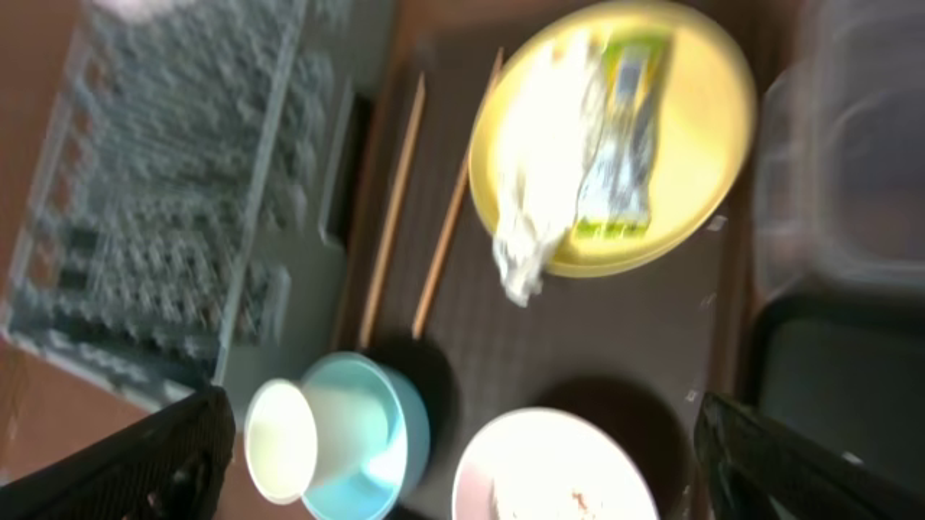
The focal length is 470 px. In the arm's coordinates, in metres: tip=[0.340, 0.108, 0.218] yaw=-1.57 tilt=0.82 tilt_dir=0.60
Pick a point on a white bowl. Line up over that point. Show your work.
White bowl: pixel (544, 468)
Where the gripper would land: (654, 387)
Error right in the image: about -0.066 m
Error up in the image: about -0.050 m
Image right, in the arm's axes = (cos(yaw), sin(yaw)) = (cos(-1.57), sin(-1.57)) = (0.001, -1.000)
Image up, in the arm's axes = (-sin(yaw), cos(yaw)) = (1.000, 0.001)
Move = error right * image right + error up * image up = -0.066 * (0.001, -1.000) + (-0.050) * (1.000, 0.001) = (-0.050, 0.066) m
Target = tip + move = (0.340, 0.108) + (-0.050, 0.066) = (0.290, 0.174) m
Distance to move = sqrt((-0.050)^2 + 0.066^2) = 0.083 m
Already lined up (within 0.02 m)? 0.083 >= 0.02, so no
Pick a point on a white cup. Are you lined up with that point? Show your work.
White cup: pixel (315, 426)
Where the gripper would land: (654, 387)
Error right in the image: about -0.191 m
Error up in the image: about -0.026 m
Image right, in the arm's axes = (cos(yaw), sin(yaw)) = (cos(-1.57), sin(-1.57)) = (0.001, -1.000)
Image up, in the arm's axes = (-sin(yaw), cos(yaw)) = (1.000, 0.001)
Move = error right * image right + error up * image up = -0.191 * (0.001, -1.000) + (-0.026) * (1.000, 0.001) = (-0.026, 0.191) m
Target = tip + move = (0.340, 0.108) + (-0.026, 0.191) = (0.314, 0.299) m
Distance to move = sqrt((-0.026)^2 + 0.191^2) = 0.193 m
Lined up (within 0.02 m)? 0.193 >= 0.02, so no
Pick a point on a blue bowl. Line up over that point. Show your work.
Blue bowl: pixel (357, 497)
Where the gripper would land: (654, 387)
Error right in the image: about -0.217 m
Error up in the image: about -0.087 m
Image right, in the arm's axes = (cos(yaw), sin(yaw)) = (cos(-1.57), sin(-1.57)) = (0.001, -1.000)
Image up, in the arm's axes = (-sin(yaw), cos(yaw)) = (1.000, 0.001)
Move = error right * image right + error up * image up = -0.217 * (0.001, -1.000) + (-0.087) * (1.000, 0.001) = (-0.087, 0.217) m
Target = tip + move = (0.340, 0.108) + (-0.087, 0.217) = (0.253, 0.325) m
Distance to move = sqrt((-0.087)^2 + 0.217^2) = 0.234 m
Already lined up (within 0.02 m)? 0.234 >= 0.02, so no
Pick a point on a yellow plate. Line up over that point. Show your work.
Yellow plate: pixel (708, 98)
Where the gripper would land: (654, 387)
Error right in the image: about 0.049 m
Error up in the image: about 0.170 m
Image right, in the arm's axes = (cos(yaw), sin(yaw)) = (cos(-1.57), sin(-1.57)) = (0.001, -1.000)
Image up, in the arm's axes = (-sin(yaw), cos(yaw)) = (1.000, 0.001)
Move = error right * image right + error up * image up = 0.049 * (0.001, -1.000) + 0.170 * (1.000, 0.001) = (0.170, -0.049) m
Target = tip + move = (0.340, 0.108) + (0.170, -0.049) = (0.510, 0.059) m
Distance to move = sqrt(0.170^2 + (-0.049)^2) = 0.177 m
Already lined up (within 0.02 m)? 0.177 >= 0.02, so no
